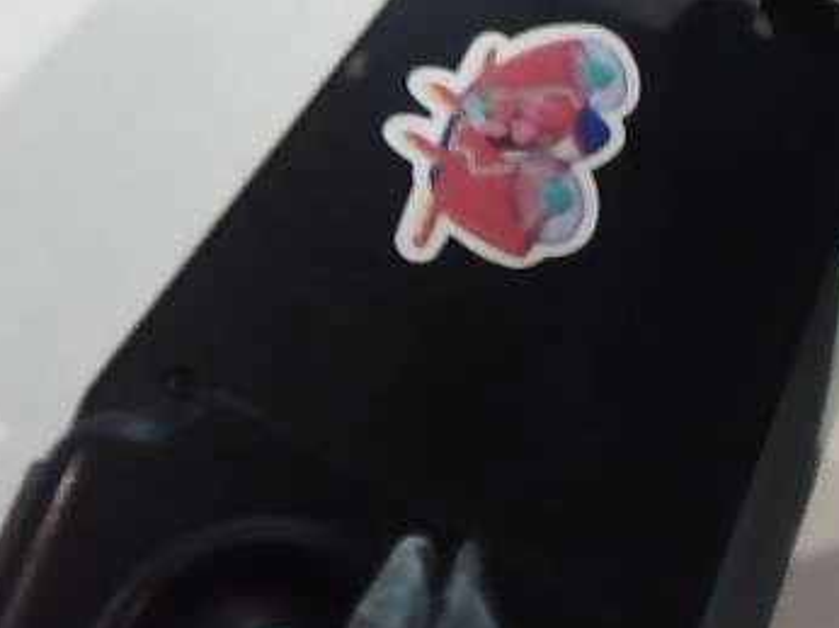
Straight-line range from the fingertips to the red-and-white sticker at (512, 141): 78 millimetres.
